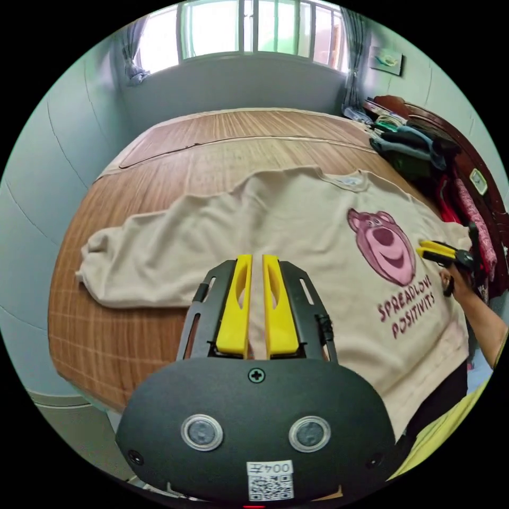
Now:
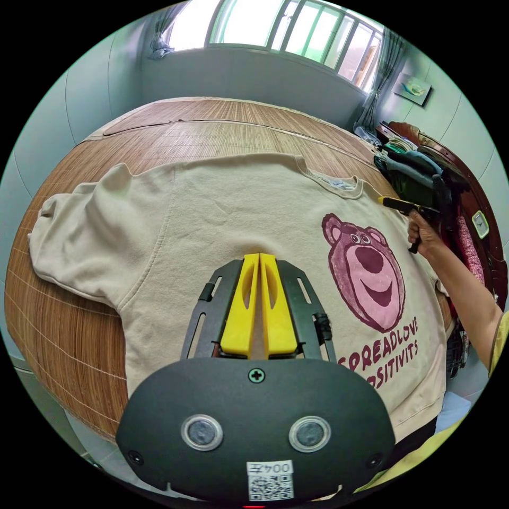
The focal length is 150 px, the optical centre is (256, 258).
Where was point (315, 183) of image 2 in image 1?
[333, 185]
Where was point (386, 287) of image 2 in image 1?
[399, 255]
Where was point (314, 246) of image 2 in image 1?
[345, 235]
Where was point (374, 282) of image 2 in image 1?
[389, 252]
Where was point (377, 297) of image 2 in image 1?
[393, 262]
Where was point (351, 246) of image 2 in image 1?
[368, 230]
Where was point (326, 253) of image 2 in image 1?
[354, 238]
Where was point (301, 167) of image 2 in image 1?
[320, 174]
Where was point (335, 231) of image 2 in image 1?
[356, 221]
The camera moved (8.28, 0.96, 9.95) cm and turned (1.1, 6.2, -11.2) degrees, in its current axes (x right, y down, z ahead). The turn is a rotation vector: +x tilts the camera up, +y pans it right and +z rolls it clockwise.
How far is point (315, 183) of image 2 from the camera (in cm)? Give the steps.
In image 1: (333, 185)
Lens distortion: too large to triangulate
Depth by eye ≈ 30.4 cm
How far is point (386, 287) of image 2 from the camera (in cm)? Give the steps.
In image 1: (399, 255)
Lens distortion: too large to triangulate
Depth by eye ≈ 21.9 cm
